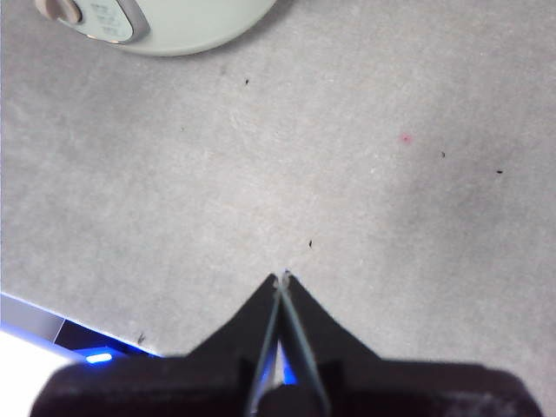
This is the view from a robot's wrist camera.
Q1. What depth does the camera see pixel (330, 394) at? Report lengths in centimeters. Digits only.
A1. 6.6

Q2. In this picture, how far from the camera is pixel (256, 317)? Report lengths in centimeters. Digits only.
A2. 9.6

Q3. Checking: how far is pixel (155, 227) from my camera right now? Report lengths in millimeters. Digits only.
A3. 348

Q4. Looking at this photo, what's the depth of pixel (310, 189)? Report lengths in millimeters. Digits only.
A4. 358

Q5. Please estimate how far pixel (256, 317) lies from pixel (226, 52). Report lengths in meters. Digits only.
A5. 0.341

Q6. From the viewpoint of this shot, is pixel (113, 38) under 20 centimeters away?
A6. No.

